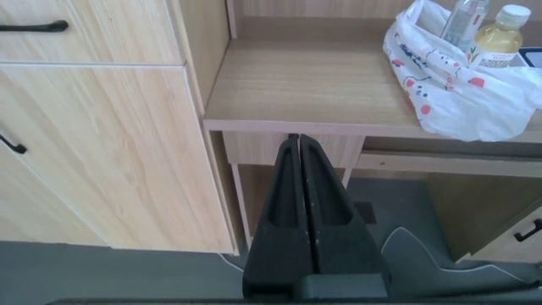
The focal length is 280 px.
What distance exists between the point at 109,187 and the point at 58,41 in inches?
15.83

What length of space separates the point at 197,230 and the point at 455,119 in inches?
29.94

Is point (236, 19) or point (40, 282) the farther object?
point (40, 282)

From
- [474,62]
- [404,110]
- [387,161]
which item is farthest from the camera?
[387,161]

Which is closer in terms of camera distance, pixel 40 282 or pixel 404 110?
pixel 404 110

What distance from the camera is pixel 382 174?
1295mm

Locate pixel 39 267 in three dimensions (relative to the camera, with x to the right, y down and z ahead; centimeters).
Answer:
(-86.4, 39.5, 103.8)

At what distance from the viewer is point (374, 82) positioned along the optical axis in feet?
2.063

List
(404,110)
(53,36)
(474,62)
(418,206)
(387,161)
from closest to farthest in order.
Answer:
(53,36), (474,62), (404,110), (387,161), (418,206)

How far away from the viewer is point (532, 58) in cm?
55.3

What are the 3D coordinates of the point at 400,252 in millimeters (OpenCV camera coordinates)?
(517, 363, 1094)

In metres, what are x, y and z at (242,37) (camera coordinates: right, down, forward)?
(-0.075, -0.340, 0.754)

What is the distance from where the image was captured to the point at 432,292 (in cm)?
99.7

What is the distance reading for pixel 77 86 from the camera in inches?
19.67

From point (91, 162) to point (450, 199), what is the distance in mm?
1220

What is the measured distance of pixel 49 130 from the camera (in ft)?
1.912

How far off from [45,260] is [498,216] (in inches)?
62.66

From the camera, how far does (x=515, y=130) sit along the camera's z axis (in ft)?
1.599

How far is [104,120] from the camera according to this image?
1.835ft

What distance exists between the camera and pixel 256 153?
637 millimetres

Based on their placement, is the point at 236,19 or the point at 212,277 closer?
the point at 236,19

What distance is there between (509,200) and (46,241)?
1546 millimetres

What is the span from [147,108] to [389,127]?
475mm
